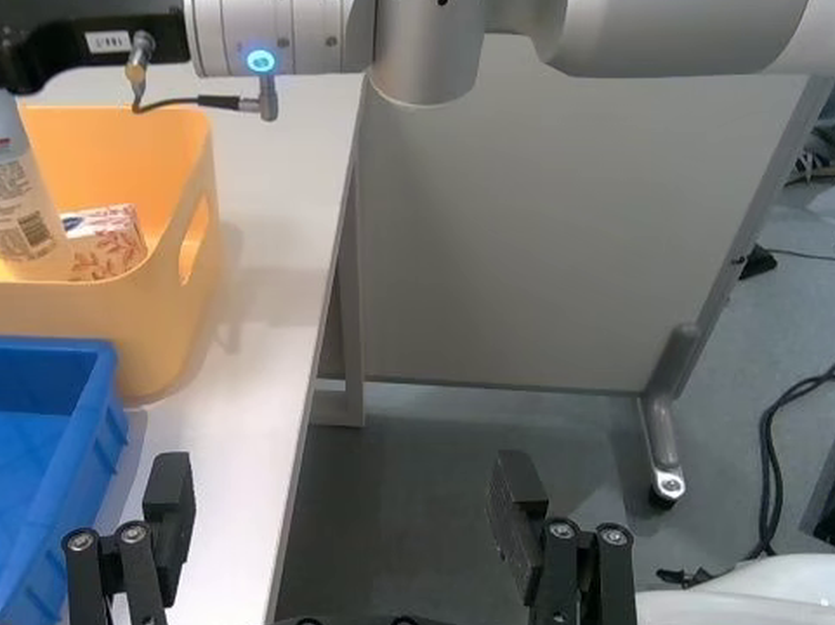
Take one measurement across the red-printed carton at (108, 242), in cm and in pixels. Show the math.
Actual size ≈ 4.9 cm
Edge pixels: (72, 248), (143, 237)
Size in pixels = √((143 − 72)² + (248 − 237)²) = 72 px
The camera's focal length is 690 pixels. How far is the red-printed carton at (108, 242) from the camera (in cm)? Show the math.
Distance = focal length × actual size / size in pixels = 690 × 4.9 / 72 = 47.0 cm
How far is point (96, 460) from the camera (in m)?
0.40
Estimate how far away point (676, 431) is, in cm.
129.9
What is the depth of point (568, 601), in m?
0.14
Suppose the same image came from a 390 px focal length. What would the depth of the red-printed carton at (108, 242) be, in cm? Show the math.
Distance = focal length × actual size / size in pixels = 390 × 4.9 / 72 = 26.5 cm
